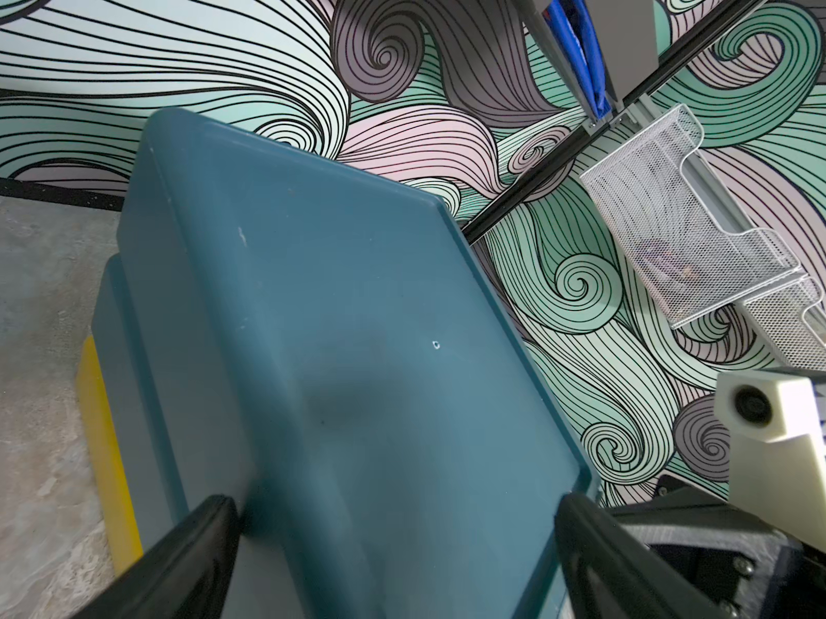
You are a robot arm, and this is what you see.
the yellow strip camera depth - 21.4 cm
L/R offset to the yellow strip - Left 18.5 cm
